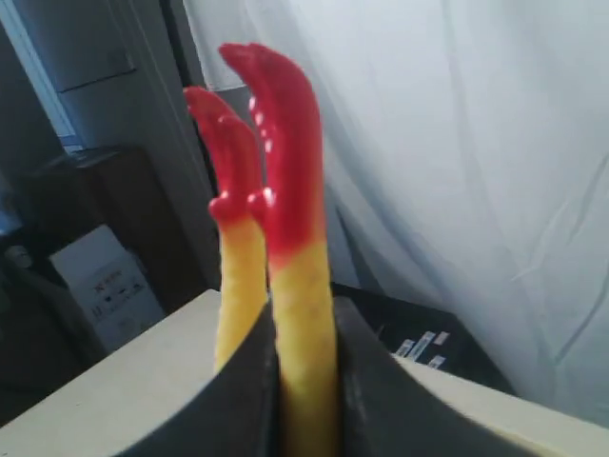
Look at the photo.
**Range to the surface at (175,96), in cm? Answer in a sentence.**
The distance from the camera to the surface at (175,96) is 140.0 cm.

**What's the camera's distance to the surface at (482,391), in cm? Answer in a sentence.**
The z-distance from the camera to the surface at (482,391) is 51.3 cm.

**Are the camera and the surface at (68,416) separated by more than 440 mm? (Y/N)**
Y

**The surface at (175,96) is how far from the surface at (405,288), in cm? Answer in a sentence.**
A string stretched from the surface at (405,288) to the surface at (175,96) would measure 96.2 cm.

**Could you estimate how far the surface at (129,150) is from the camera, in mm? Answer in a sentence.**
The range from the camera to the surface at (129,150) is 1633 mm.

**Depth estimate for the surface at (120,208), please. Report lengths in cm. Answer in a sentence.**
In camera coordinates, the surface at (120,208) has a depth of 157.7 cm.

